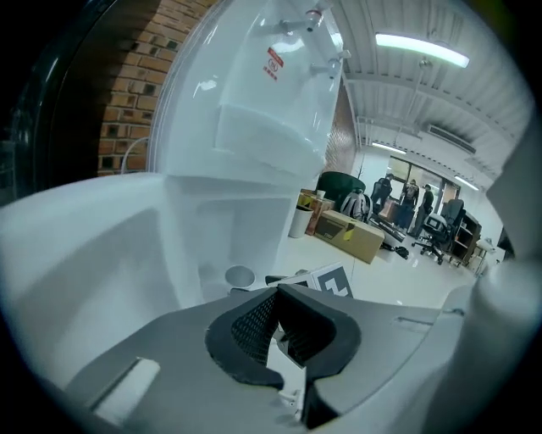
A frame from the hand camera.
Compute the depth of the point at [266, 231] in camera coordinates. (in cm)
35.1
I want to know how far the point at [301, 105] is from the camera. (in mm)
167
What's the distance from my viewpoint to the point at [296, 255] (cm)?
72.4
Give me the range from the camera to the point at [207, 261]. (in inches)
14.2
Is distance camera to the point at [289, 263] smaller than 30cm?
No
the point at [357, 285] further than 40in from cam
No
